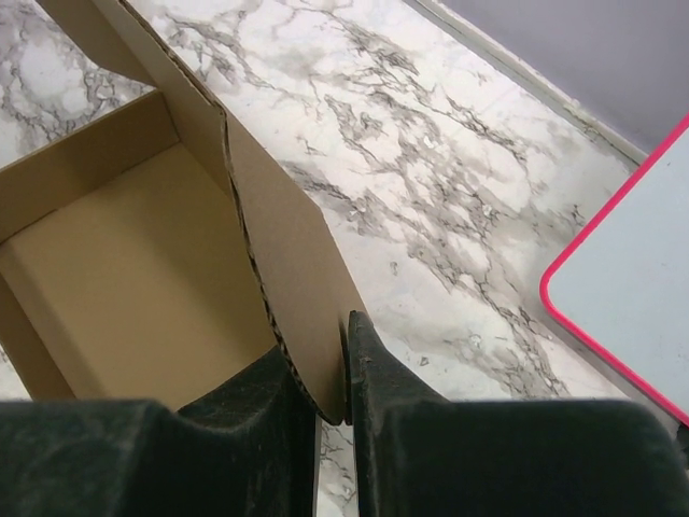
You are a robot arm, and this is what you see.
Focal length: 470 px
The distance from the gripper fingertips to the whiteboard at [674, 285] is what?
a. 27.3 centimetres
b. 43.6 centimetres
a
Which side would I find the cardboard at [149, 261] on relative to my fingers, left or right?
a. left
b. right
a
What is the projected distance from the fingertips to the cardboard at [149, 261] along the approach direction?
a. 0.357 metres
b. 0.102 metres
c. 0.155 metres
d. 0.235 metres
c
